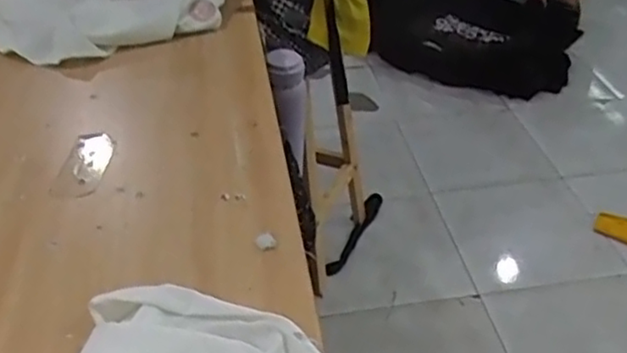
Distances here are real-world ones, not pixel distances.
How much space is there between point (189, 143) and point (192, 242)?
0.155 metres

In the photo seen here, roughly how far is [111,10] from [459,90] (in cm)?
165.1

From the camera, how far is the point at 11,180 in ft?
2.251

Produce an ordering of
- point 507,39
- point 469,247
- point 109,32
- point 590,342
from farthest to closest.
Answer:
point 507,39, point 469,247, point 590,342, point 109,32

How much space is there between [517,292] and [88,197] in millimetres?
1177

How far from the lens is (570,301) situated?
1.560m

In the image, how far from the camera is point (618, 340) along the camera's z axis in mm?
1488

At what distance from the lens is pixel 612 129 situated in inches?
87.46

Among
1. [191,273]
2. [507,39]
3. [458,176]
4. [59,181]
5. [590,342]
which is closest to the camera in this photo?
[191,273]

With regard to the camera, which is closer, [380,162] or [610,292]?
[610,292]

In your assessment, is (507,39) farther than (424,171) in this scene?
Yes

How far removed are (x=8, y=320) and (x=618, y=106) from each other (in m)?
2.303

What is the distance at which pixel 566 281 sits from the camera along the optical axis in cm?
158.8

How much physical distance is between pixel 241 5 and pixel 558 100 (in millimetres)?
1608

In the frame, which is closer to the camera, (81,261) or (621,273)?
(81,261)

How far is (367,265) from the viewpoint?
1685 millimetres

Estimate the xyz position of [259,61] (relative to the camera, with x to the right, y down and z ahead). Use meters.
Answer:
(-0.070, -0.149, 0.877)

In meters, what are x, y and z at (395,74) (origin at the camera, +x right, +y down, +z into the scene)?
(0.302, -0.379, 2.494)

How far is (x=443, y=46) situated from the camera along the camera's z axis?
236.7 centimetres

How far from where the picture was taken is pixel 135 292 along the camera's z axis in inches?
21.23

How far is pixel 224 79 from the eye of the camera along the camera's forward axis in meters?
0.827

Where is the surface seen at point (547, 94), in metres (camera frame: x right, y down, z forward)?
(0.803, -0.282, 2.306)

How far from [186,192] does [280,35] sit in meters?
0.595
